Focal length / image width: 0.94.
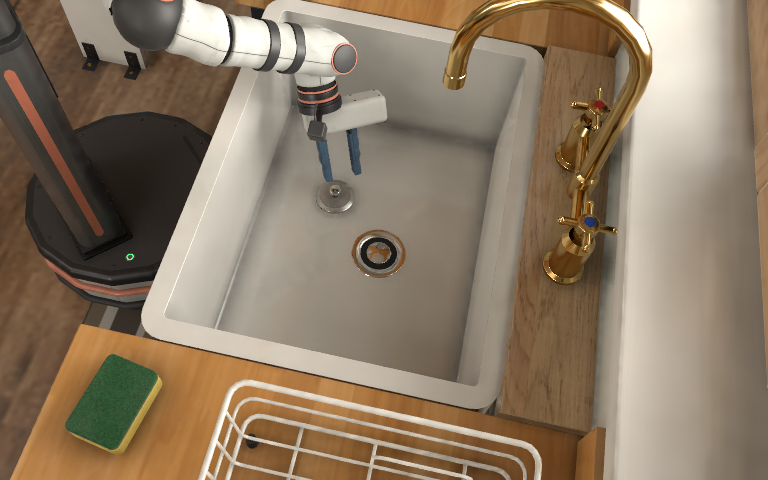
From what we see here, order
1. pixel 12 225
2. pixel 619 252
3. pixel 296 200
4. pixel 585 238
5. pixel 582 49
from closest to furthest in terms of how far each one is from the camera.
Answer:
pixel 619 252, pixel 585 238, pixel 582 49, pixel 296 200, pixel 12 225

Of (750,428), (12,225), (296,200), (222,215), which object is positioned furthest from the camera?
(12,225)

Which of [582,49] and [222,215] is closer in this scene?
[222,215]

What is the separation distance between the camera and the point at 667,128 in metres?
0.851

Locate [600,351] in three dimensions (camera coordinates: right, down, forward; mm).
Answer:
(263, 135, 881)

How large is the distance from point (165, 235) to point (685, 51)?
122.2cm

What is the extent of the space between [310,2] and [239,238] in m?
0.397

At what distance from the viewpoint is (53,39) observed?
7.570 feet

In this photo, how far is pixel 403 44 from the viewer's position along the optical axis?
116.6 cm

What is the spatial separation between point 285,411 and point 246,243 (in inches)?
16.83

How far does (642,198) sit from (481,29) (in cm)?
25.9

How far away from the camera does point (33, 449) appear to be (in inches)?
31.69

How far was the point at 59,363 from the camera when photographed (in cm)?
180.0

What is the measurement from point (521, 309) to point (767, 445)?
1.048ft

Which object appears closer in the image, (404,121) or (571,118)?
(571,118)

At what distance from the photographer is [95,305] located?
1874 millimetres

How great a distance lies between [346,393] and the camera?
858 millimetres

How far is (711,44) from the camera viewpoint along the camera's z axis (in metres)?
0.922

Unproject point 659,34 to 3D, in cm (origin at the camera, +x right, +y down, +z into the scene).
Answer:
(35.2, -26.2, 92.5)

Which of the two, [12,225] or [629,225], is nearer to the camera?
[629,225]

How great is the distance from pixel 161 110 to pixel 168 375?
1.512m

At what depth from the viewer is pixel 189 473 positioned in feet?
2.634

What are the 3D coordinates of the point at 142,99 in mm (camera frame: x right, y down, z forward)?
(-737, -429, 2213)
